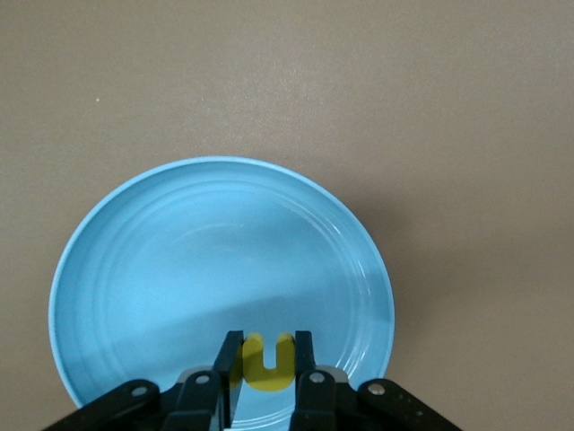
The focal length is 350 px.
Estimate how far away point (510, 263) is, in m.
0.227
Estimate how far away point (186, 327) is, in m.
0.217
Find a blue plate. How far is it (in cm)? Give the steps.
Pixel: (206, 247)
Edges: (52, 287), (383, 264)
Apparent size = √((383 - 52)² + (287 - 264)²) = 332 px
Real size ≈ 18.3 cm
Distance = focal length · real size / apparent size = 350 · 18.3 / 332 = 19.3 cm
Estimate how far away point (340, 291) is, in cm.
21.5
